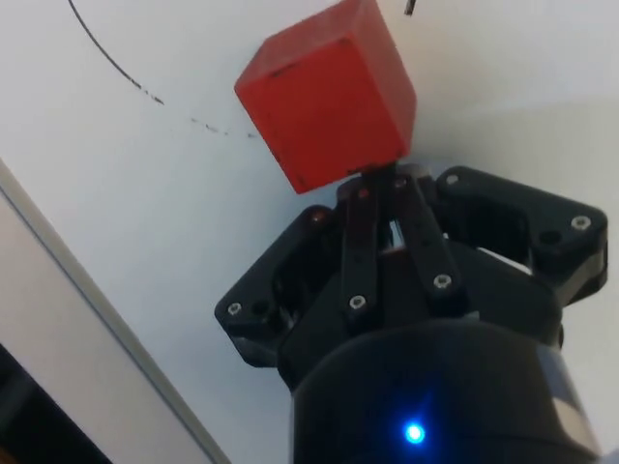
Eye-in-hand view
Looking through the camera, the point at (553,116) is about 25.0cm away.
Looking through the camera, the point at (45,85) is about 29.2cm away.
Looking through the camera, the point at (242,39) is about 25.5cm away.
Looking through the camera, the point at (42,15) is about 26.9cm away.
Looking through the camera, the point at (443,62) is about 24.5cm away.
